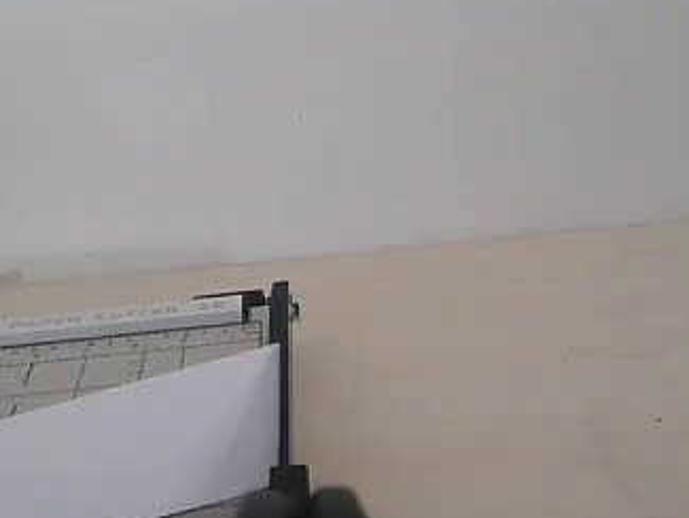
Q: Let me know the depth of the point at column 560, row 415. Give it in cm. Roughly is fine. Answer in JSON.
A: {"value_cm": 50}
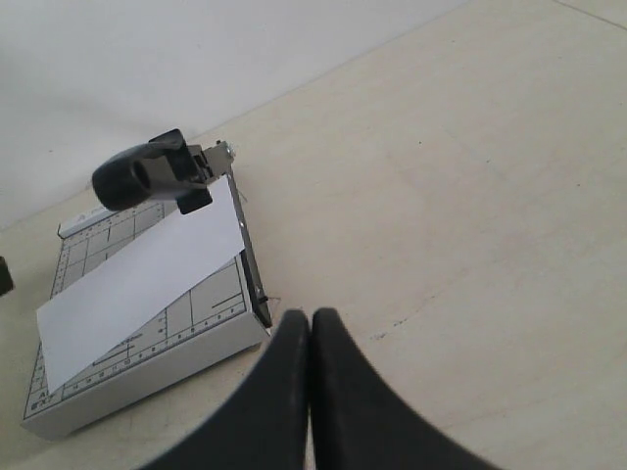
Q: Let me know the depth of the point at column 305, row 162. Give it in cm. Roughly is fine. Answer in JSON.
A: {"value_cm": 49}
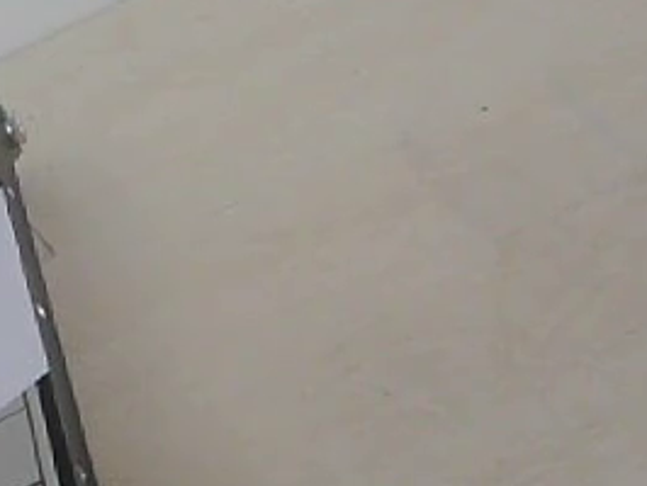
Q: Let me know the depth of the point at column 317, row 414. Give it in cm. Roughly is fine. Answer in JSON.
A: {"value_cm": 37}
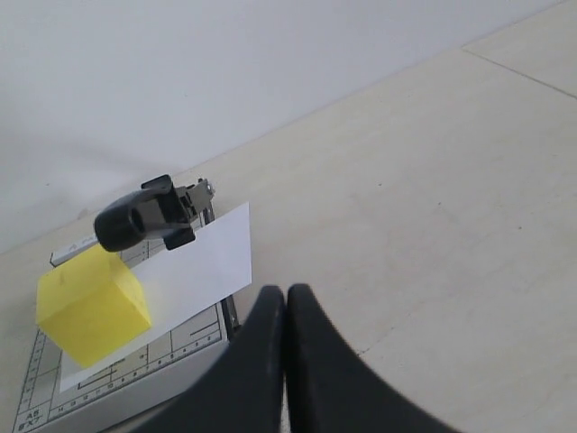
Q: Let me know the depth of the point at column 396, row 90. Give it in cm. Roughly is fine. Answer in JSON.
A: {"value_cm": 60}
